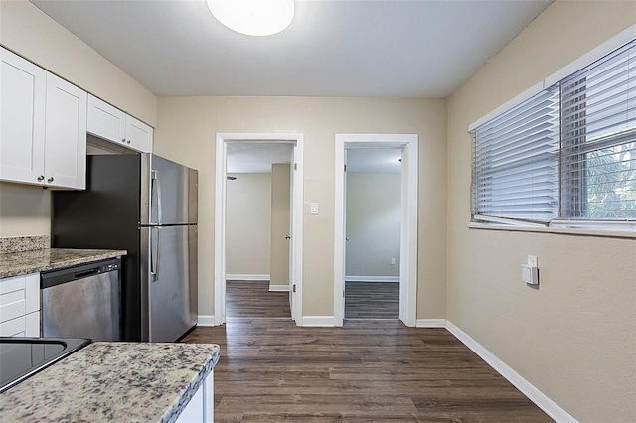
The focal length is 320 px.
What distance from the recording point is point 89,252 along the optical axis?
215 cm

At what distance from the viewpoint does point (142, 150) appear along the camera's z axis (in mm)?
3135

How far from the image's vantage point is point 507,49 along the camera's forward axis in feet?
7.55

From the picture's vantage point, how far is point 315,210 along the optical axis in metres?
3.32

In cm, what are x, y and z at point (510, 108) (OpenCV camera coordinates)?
(136, -73, 226)

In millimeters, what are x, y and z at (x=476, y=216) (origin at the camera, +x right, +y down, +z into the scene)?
(1356, 47, 2729)

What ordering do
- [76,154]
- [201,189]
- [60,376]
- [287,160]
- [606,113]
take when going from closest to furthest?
[60,376]
[606,113]
[76,154]
[201,189]
[287,160]

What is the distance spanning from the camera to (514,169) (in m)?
2.29

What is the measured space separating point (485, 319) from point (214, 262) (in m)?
2.56

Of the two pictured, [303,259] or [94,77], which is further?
[303,259]

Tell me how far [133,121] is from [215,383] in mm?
2372

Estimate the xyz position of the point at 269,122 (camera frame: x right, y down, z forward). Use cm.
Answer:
(-50, -93, 332)

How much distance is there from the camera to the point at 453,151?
3211mm

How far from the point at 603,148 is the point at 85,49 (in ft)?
10.9

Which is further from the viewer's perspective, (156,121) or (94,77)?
(156,121)

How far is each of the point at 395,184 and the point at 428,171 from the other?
10.3ft

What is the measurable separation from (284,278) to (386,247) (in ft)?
7.49

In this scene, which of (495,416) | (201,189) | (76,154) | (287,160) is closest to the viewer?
(495,416)

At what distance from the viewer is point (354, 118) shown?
332 centimetres

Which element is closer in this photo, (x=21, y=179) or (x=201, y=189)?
(x=21, y=179)

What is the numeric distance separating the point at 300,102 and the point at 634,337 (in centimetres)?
299

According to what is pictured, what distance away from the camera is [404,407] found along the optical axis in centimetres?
192

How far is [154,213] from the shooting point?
248 centimetres
